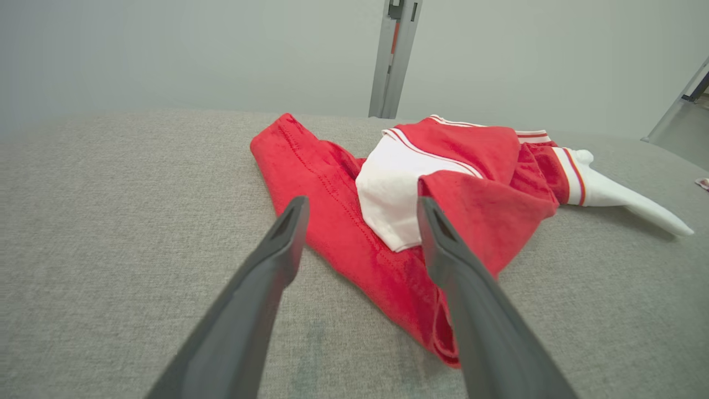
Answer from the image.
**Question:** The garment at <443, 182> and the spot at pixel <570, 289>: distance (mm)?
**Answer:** about 145 millimetres

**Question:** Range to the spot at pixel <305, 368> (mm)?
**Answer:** about 137 millimetres

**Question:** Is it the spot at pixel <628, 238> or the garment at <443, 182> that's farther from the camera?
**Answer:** the spot at pixel <628, 238>

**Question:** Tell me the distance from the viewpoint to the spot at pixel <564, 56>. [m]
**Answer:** about 0.671 metres

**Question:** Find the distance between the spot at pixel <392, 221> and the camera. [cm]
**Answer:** about 18.4 centimetres

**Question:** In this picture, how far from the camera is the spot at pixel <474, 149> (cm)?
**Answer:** about 21.2 centimetres

